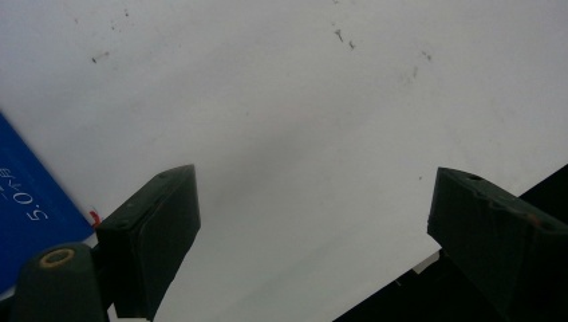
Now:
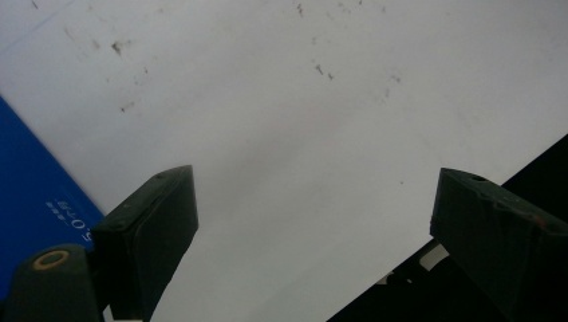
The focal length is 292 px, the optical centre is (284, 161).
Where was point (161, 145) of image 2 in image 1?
[140, 110]
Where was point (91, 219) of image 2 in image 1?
[44, 193]
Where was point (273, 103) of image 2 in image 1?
[282, 71]
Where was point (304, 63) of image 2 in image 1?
[322, 26]
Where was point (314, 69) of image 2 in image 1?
[333, 34]
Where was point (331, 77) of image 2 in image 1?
[352, 46]
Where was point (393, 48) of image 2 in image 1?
[427, 19]
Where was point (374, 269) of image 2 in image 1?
[380, 274]
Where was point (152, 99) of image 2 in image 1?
[132, 52]
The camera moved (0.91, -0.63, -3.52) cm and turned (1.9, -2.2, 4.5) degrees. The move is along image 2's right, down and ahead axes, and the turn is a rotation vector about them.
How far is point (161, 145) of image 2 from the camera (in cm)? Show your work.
Same point in image 1: (140, 110)
Lens distortion: small
Without the rotation = (140, 110) rotated by (-1.9, 2.2, -4.5) degrees = (151, 131)
Disparity in y = 131 − 145 = -14 px
Pixels from centre = 131 − 161 = -30 px
Depth = (focal length × move down − pixels from centre × move ahead) ÷ disparity = (292 × (-0.63) − (-30) × (-3.52)) ÷ (-14) = (-183.96 − 105.6) ÷ (-14) = -289.56 ÷ (-14) = 20.7 cm
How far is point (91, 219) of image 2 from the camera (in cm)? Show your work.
Same point in image 1: (44, 193)
Lens distortion: small
Without the rotation = (44, 193) rotated by (-1.9, 2.2, -4.5) degrees = (65, 220)
Disparity in x = 65 − 91 = -26 px
Pixels from centre = 65 − 284 = -219 px
Depth = (focal length × move right − pixels from centre × move ahead) ÷ disparity = (292 × 0.91 − (-219) × (-3.52)) ÷ (-26) = (265.72 − 770.88) ÷ (-26) = -505.16 ÷ (-26) = 19.4 cm
